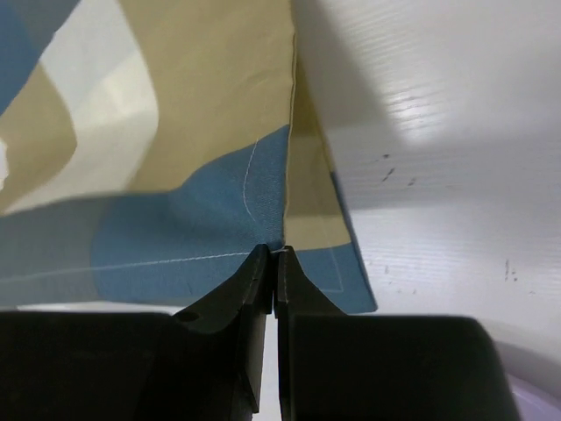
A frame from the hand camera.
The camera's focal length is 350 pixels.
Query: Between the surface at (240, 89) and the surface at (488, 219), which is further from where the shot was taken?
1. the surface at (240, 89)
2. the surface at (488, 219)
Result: 1.
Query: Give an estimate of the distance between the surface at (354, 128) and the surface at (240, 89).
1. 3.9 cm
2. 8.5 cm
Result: 2.
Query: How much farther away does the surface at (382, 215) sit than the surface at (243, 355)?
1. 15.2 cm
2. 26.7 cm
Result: 1.
